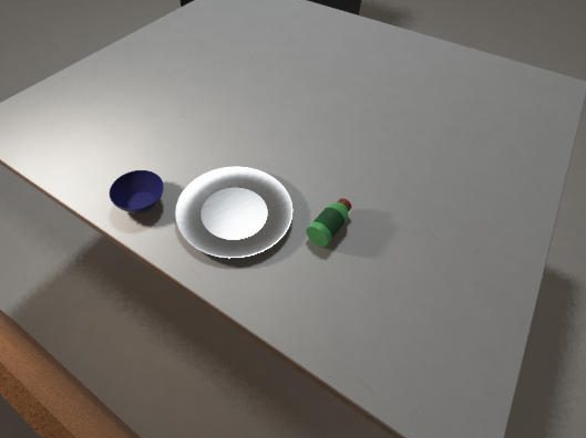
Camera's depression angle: 52°
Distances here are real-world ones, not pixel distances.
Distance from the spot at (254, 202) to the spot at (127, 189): 11 in
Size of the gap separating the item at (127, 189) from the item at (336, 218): 12 in
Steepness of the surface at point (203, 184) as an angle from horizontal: 17°
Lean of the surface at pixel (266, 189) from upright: 72°
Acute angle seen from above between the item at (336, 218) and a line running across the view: 54°
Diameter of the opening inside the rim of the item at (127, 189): 4 in
